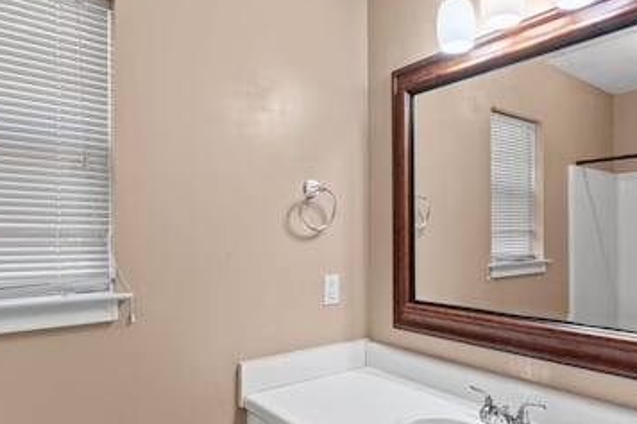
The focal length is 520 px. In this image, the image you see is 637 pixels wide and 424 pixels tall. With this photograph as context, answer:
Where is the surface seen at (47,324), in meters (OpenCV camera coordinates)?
(-0.68, 0.29, 1.41)

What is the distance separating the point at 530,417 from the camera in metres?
1.37

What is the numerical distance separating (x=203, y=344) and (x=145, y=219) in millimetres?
420

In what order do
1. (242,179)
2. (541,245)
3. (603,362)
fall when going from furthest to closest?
(242,179) > (541,245) > (603,362)

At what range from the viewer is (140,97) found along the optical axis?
1.56 meters

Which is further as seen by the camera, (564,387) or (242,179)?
(242,179)

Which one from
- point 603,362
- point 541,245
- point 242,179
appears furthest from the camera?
point 242,179

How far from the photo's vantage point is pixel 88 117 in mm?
1525

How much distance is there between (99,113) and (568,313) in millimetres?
1404

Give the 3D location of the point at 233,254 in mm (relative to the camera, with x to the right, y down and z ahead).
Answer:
(-264, 139, 1715)

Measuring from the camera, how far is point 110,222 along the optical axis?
1.52 meters

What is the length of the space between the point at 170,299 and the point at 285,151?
0.61 metres

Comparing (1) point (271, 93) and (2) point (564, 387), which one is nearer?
(2) point (564, 387)

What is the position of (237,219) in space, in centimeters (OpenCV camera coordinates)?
(-25, 2, 172)

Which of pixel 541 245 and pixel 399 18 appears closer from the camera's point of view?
pixel 541 245

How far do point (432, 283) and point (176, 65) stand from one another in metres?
1.08

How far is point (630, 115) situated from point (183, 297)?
4.39 feet

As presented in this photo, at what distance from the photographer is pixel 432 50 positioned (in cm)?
176

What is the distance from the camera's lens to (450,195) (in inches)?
69.1

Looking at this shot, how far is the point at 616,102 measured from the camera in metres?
1.25

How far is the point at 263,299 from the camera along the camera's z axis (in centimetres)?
177

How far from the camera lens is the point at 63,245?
148 cm

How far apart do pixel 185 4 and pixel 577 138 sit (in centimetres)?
121
